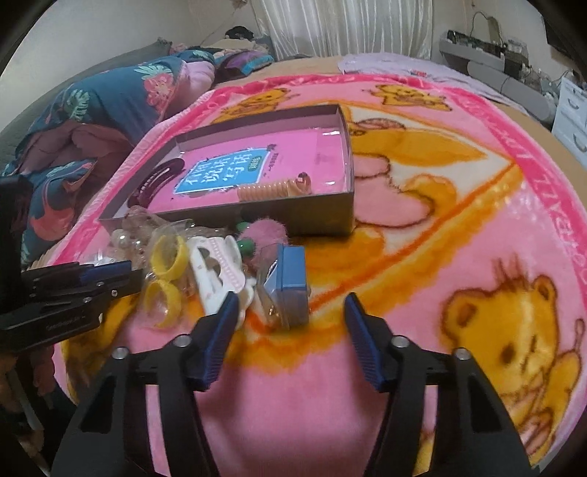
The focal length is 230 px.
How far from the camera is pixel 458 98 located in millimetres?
376

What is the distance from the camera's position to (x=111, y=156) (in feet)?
1.522

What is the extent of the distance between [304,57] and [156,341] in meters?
2.638

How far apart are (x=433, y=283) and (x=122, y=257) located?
27.5 centimetres

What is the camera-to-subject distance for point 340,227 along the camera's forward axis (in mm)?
169

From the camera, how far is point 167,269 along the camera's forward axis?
146 mm

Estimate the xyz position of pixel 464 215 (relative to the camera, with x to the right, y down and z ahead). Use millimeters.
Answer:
(159, -23, 161)

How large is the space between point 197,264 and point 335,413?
0.126 metres

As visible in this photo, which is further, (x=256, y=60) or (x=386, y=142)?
(x=256, y=60)

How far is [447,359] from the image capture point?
63 mm

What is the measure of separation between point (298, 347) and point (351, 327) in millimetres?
38

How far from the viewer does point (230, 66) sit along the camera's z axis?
3.129ft

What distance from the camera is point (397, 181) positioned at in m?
0.206

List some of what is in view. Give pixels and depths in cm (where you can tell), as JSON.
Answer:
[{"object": "small blue-lidded box", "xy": [292, 283], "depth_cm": 10.8}, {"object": "folded quilt", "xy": [91, 121]}, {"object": "pink bear blanket", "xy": [477, 220], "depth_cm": 15.4}]

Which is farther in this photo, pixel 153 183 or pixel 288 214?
pixel 153 183

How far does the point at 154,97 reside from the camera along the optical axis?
442 millimetres

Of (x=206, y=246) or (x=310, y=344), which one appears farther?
(x=206, y=246)

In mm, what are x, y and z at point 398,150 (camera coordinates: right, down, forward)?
(134, -113, 242)
